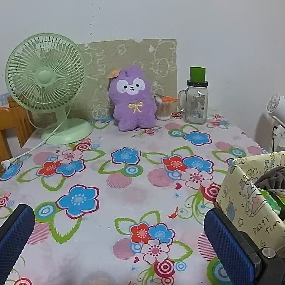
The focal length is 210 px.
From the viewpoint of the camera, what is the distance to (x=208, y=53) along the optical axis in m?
0.730

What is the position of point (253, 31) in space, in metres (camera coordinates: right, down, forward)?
(0.502, -0.481, 0.711)

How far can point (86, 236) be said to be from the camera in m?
0.290

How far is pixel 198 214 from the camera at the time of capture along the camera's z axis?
0.332 m

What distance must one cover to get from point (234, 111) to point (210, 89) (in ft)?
0.553

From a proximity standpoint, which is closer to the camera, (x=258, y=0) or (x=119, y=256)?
(x=119, y=256)

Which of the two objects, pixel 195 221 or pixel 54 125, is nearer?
pixel 195 221

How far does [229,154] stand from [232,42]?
0.518m

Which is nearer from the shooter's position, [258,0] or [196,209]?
[196,209]

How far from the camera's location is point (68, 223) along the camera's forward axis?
31.4cm

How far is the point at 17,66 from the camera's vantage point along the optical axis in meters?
0.423

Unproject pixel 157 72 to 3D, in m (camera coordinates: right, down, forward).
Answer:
(0.058, -0.260, 0.732)

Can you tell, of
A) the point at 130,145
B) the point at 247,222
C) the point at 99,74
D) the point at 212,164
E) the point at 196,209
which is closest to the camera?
the point at 247,222

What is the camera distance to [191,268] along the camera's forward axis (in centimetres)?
23.8

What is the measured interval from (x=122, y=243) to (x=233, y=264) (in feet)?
0.784

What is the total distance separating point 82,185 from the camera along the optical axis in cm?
40.7

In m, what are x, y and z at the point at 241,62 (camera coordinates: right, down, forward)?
(0.436, -0.342, 0.765)

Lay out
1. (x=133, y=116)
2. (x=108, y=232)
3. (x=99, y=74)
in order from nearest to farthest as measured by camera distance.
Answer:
(x=108, y=232)
(x=133, y=116)
(x=99, y=74)

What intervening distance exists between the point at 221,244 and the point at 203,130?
579mm

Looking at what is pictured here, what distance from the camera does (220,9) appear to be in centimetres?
65.4

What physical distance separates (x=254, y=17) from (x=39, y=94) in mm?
907

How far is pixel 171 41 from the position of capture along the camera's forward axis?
0.690 meters

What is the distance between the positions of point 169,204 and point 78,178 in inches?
8.09
